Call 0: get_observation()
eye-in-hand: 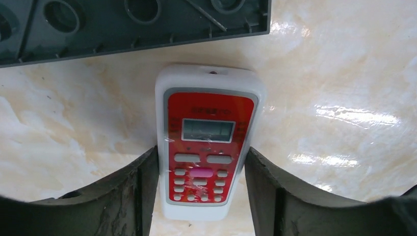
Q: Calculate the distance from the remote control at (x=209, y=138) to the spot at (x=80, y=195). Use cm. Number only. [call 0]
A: 6.7
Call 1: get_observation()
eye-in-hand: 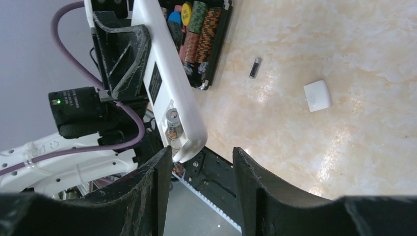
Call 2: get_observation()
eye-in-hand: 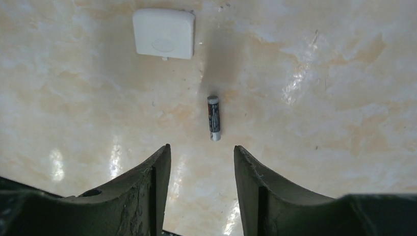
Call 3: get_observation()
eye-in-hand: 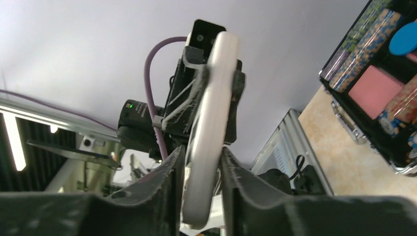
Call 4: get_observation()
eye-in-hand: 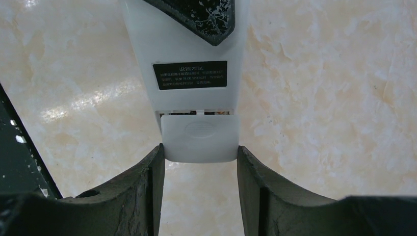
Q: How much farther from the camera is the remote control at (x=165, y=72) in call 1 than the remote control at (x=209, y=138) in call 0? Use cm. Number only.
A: 2.7
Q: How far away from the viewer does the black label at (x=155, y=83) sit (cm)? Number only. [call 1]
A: 16.5
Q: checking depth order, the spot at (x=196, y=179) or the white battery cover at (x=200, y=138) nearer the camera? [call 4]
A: white battery cover at (x=200, y=138)
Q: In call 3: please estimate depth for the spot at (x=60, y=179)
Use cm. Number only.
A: 397.9
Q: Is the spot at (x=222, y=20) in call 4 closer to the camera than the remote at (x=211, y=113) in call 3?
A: yes
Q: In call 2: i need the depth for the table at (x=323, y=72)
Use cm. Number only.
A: 17.5
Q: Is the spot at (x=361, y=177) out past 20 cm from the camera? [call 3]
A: yes
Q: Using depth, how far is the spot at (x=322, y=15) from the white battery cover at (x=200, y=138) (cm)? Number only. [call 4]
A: 25.8
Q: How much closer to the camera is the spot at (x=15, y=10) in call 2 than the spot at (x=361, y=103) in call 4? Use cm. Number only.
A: 13.0
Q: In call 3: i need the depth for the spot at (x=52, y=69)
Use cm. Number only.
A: 62.3
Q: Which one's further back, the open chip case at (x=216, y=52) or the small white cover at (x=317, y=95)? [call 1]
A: open chip case
